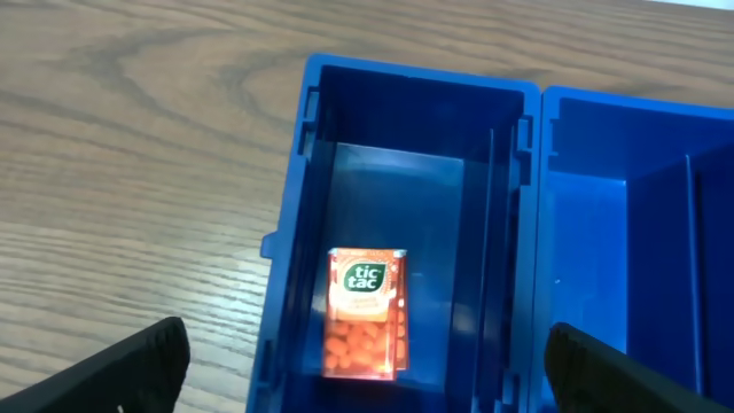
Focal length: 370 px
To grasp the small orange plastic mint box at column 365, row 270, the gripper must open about 3.3 centimetres.
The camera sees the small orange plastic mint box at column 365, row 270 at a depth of 17.8 centimetres.
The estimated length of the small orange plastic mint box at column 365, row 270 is 5.8 centimetres.
